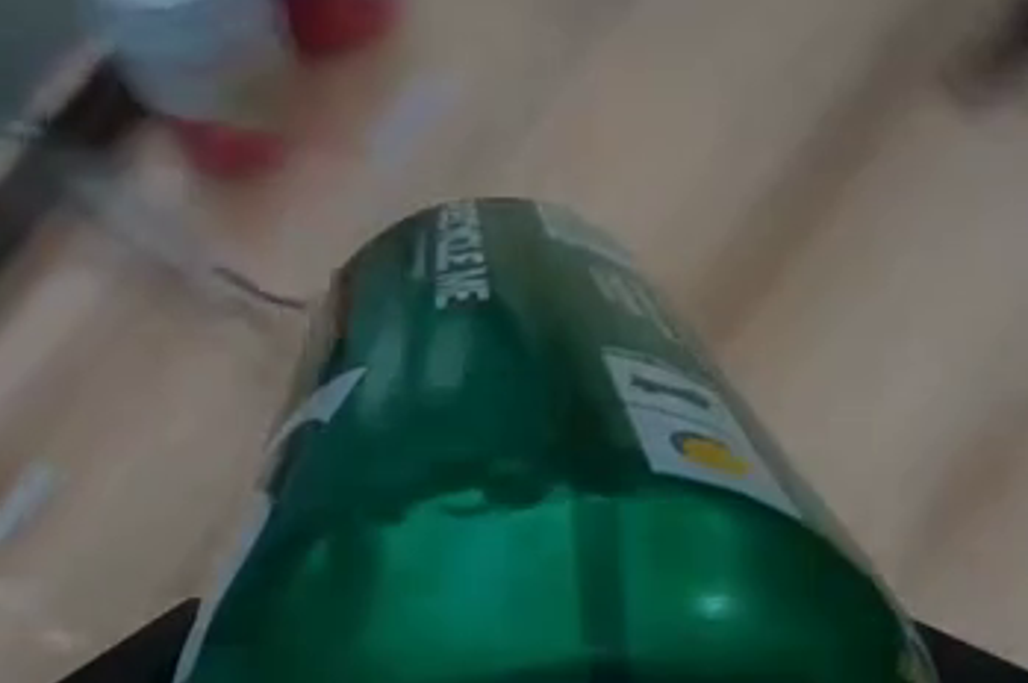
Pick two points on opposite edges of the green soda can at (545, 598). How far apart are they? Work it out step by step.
Actual span ≈ 5.3 cm
Edges: (206, 600), (887, 596)
Span in pixels = sqrt((887 - 206)^2 + (600 - 596)^2) = 681 px
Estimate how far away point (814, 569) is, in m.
0.068
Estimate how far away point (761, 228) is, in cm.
41.7
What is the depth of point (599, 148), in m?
0.423
